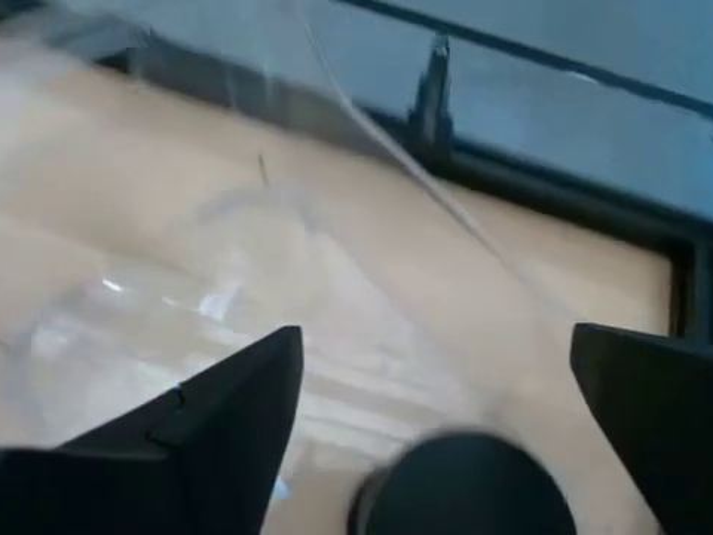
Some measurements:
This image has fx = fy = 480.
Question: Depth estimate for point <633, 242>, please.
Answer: 25.3 centimetres or so.

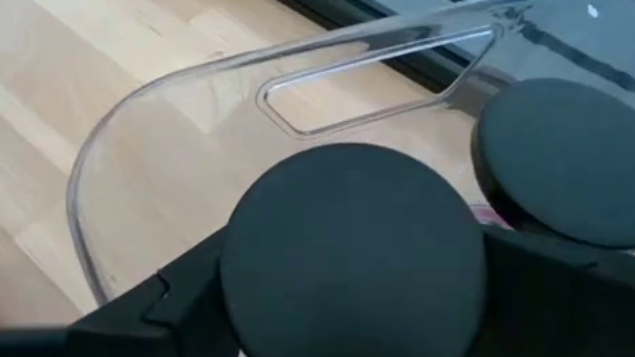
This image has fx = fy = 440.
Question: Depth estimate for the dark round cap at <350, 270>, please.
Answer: 7.9 centimetres or so.

